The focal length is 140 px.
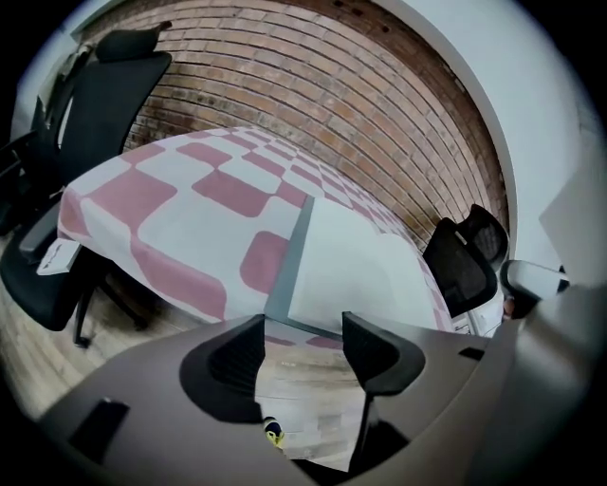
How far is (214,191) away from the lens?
0.138m

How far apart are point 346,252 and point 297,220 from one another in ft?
0.241

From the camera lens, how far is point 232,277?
0.310 ft

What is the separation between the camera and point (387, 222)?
462 millimetres

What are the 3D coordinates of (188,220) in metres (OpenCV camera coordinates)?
(-0.095, -0.020, 0.101)

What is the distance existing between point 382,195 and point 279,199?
2.000ft

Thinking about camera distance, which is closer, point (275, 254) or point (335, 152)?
point (275, 254)

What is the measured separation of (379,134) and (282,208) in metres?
0.566

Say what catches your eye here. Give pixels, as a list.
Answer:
- brick wall (314,85)

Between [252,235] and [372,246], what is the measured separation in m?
0.182

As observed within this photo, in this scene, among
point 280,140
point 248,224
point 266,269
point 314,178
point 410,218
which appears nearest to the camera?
point 266,269

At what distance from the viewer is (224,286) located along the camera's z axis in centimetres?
8.8

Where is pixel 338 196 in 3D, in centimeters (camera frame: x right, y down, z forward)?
(8.7, -11.5, 33.3)

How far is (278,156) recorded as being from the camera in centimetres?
31.9

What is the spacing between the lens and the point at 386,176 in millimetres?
546

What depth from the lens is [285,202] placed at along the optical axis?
19.3cm

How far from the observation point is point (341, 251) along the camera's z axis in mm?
171

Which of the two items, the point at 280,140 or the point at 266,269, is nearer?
the point at 266,269
